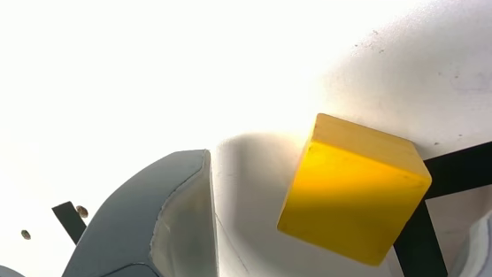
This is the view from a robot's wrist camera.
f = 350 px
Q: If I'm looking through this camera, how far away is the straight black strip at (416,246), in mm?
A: 161 millimetres.
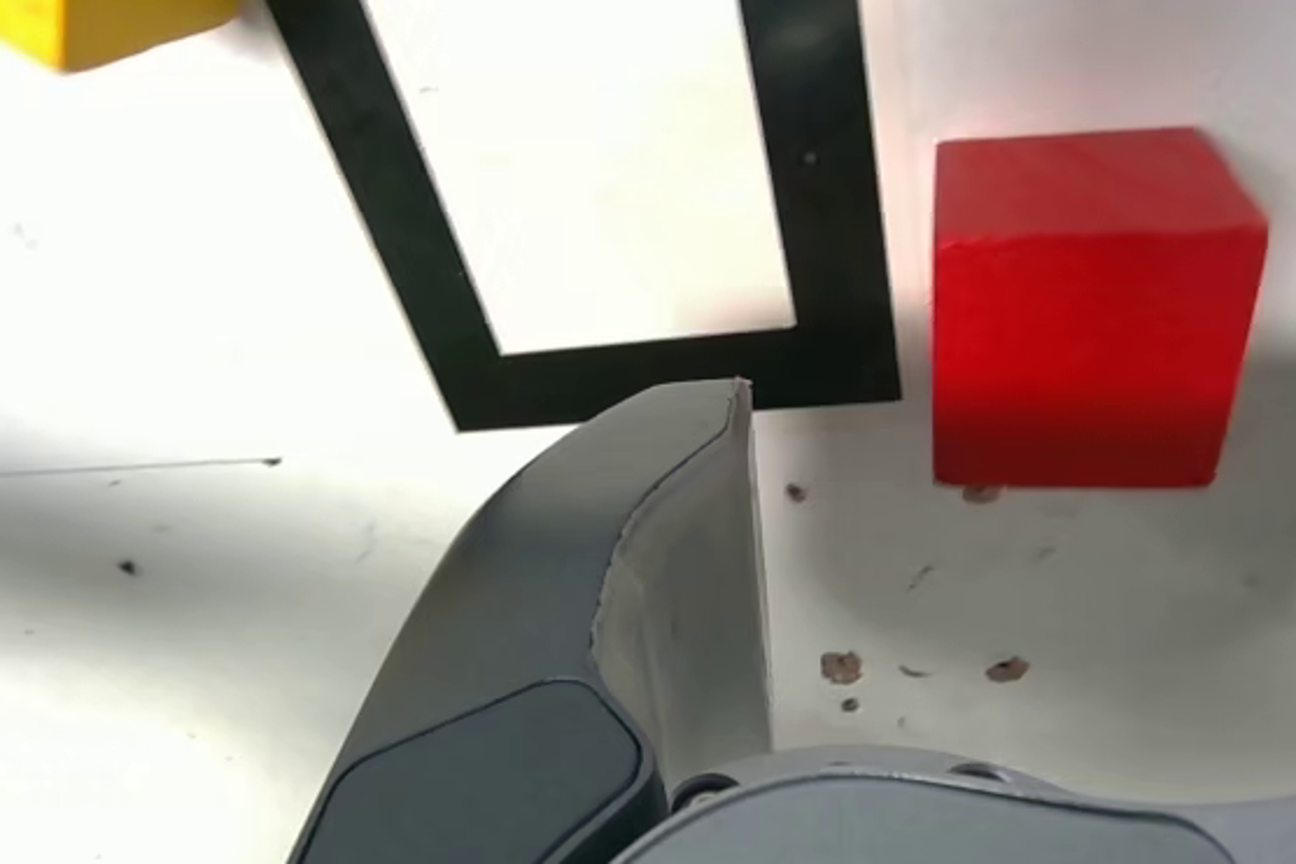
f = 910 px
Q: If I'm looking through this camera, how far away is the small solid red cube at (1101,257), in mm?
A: 109 millimetres.
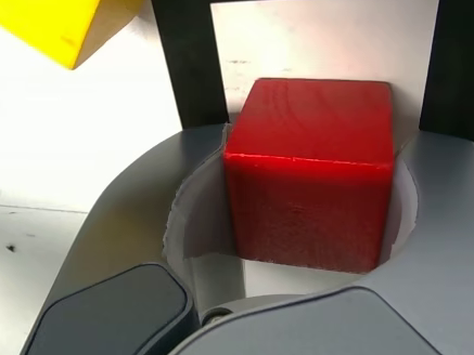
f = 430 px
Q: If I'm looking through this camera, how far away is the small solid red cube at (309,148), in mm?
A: 101 millimetres.
